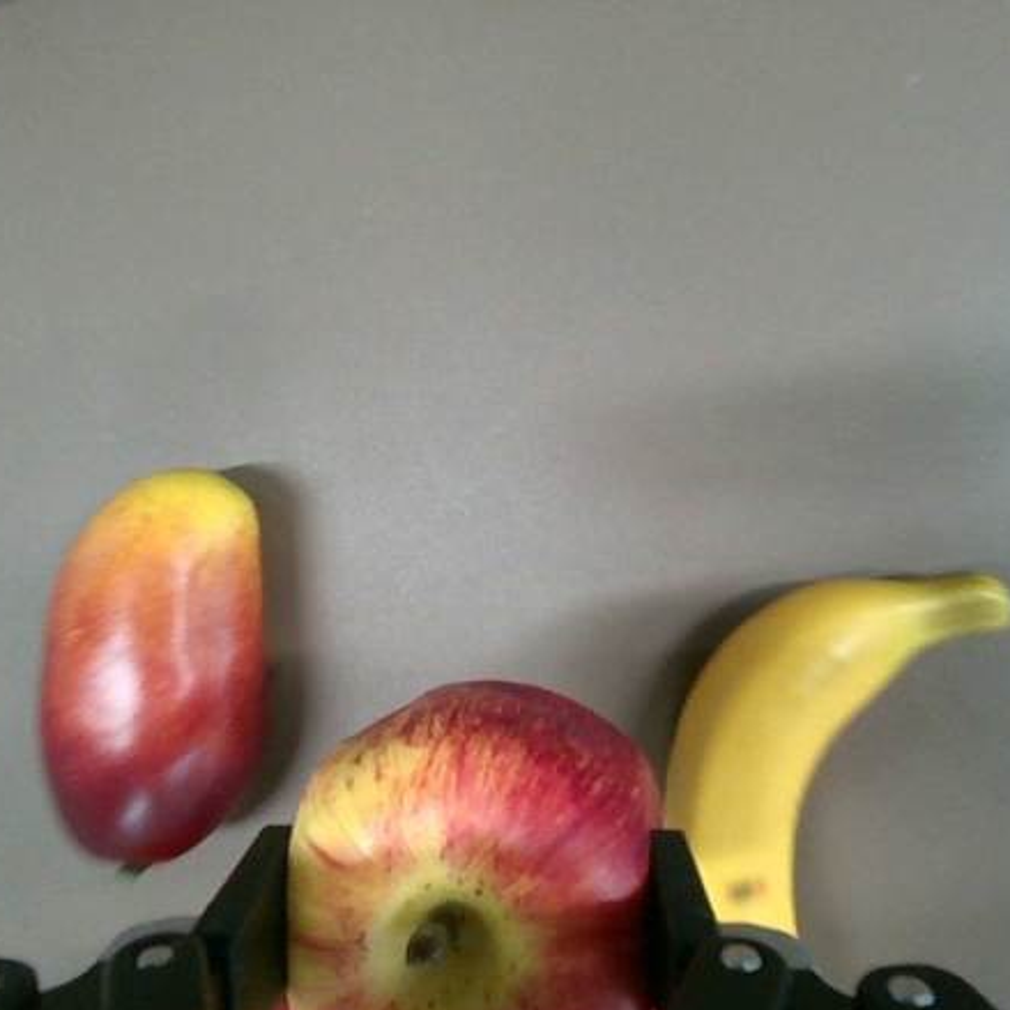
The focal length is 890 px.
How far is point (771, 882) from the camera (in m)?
0.248
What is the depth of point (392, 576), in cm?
29.1
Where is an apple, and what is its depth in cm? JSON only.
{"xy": [470, 833], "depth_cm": 13.3}
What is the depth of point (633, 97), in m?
0.270
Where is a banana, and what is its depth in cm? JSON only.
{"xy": [808, 656], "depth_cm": 24.4}
